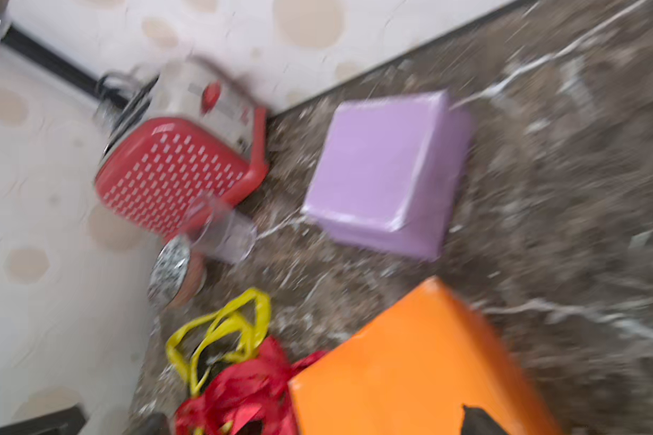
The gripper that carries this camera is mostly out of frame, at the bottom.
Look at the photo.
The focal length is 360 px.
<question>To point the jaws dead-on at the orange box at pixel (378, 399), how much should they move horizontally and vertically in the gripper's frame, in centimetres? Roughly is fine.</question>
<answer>It's 4 cm right and 11 cm down in the gripper's frame.</answer>
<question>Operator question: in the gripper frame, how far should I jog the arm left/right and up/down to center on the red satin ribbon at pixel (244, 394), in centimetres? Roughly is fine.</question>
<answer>It's 9 cm left and 27 cm down.</answer>
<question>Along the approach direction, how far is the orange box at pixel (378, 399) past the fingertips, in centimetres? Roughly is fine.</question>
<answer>About 10 cm, forward only.</answer>
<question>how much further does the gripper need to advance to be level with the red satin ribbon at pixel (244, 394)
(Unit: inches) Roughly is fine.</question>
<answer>Around 9 in forward.</answer>
